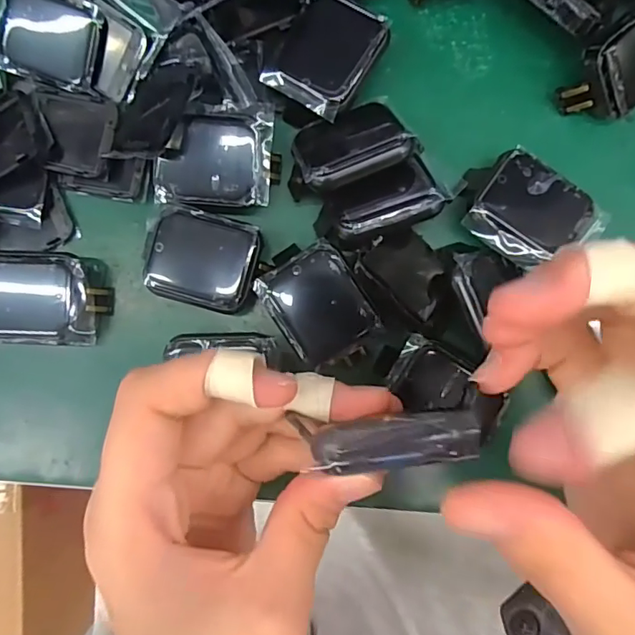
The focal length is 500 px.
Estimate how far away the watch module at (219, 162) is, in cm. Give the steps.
Edges: (153, 165), (271, 164)
Physical span: about 4.6 cm
Span in pixels = sqrt((271 - 153)^2 + (165 - 164)^2) = 118 px
Depth = focal length * physical span / span in pixels = 500 * 4.6 / 118 = 19.5 cm
